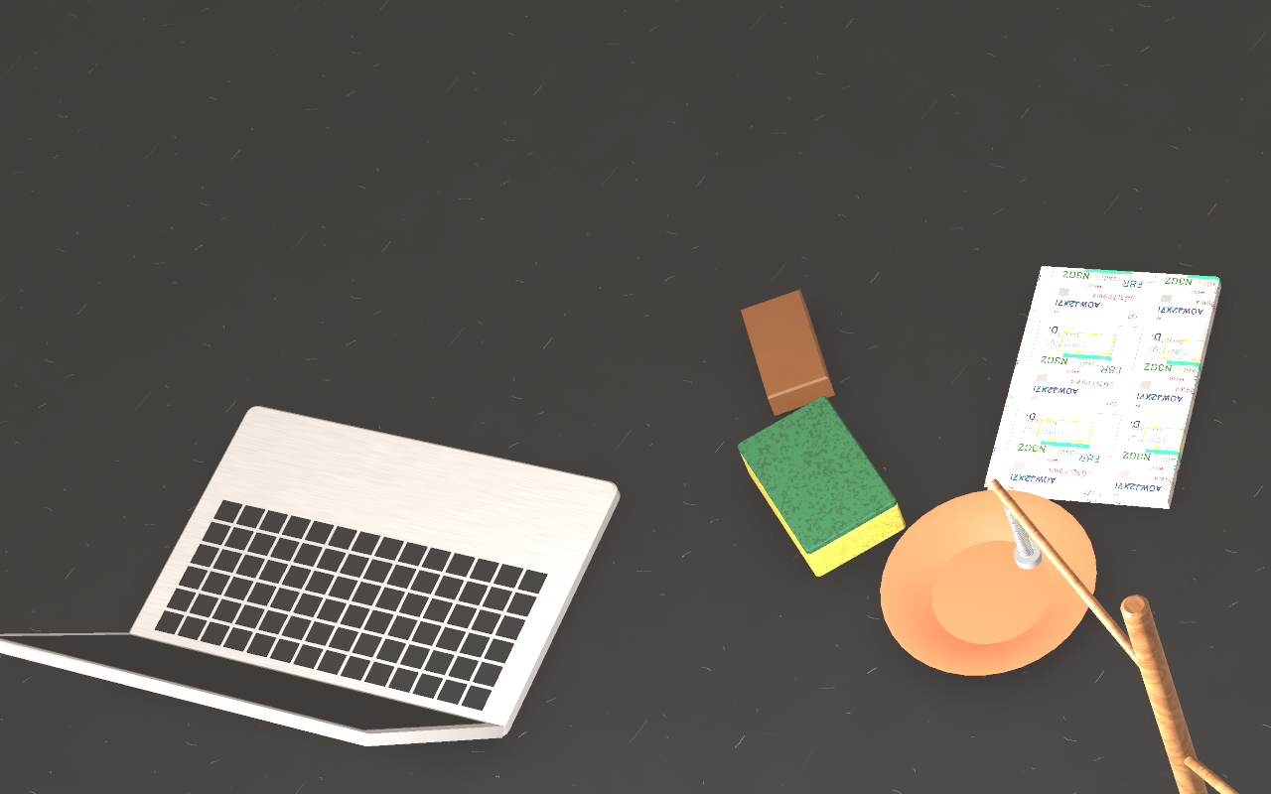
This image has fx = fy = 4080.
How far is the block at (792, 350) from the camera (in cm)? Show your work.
Actual span: about 4.4 cm
Opposite edges: (757, 362), (817, 342)
Span in the image = sqrt((817 - 757)^2 + (362 - 342)^2) = 63 px
Depth = focal length * actual span / span in the image = 4080 * 4.4 / 63 = 285.0 cm
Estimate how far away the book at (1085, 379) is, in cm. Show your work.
Actual span: about 12.8 cm
Opposite edges: (1016, 363), (1192, 404)
Span in the image = sqrt((1192 - 1016)^2 + (404 - 363)^2) = 181 px
Depth = focal length * actual span / span in the image = 4080 * 12.8 / 181 = 288.5 cm
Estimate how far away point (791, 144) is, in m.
2.967
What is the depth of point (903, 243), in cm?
288.7
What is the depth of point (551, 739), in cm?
272.3
